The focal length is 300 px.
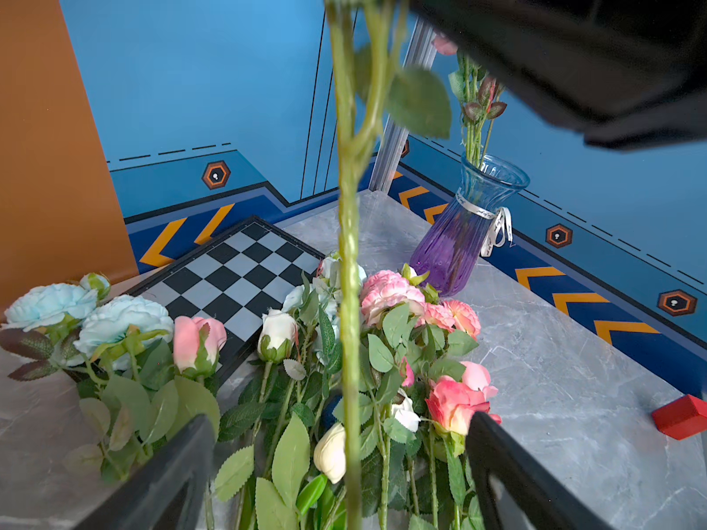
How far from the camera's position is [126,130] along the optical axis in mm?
335

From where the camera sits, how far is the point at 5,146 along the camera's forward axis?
10.54 inches

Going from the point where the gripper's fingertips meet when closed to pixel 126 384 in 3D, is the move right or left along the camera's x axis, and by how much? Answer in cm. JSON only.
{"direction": "left", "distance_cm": 19.2}

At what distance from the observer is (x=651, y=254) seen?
1.730 feet

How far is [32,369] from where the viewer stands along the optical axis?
0.24m

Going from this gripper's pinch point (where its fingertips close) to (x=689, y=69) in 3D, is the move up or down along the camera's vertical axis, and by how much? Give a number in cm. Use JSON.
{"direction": "up", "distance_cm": 7.9}

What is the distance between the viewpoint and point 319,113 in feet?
1.78

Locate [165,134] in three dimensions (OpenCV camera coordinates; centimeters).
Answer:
(-24.2, -15.7, 36.9)

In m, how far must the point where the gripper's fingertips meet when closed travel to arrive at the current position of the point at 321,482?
0.22

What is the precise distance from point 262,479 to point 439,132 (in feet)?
0.94

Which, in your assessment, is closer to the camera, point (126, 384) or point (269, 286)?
point (126, 384)

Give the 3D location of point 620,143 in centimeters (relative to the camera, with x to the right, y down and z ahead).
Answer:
(6.7, -2.9, 7.8)

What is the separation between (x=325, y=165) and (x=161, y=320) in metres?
0.45

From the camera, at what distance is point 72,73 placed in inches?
10.83

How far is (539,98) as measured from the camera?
7.5cm

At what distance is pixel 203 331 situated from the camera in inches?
11.61

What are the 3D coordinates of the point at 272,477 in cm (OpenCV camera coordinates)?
(-7.1, 17.2, 25.8)

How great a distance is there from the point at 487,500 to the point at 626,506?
454mm

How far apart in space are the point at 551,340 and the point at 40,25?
0.77 meters

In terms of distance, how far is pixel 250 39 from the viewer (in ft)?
1.26

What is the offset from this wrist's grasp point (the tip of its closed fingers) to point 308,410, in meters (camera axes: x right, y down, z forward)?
(-0.044, 0.092, 0.213)

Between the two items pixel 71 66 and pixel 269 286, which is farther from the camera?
pixel 269 286

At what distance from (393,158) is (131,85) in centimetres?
57.0

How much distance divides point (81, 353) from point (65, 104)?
231 millimetres

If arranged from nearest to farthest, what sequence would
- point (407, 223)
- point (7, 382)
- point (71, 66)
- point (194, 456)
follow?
point (194, 456) < point (71, 66) < point (7, 382) < point (407, 223)

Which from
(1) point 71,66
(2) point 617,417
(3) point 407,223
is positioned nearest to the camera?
(1) point 71,66

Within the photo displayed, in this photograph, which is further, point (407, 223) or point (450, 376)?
point (407, 223)
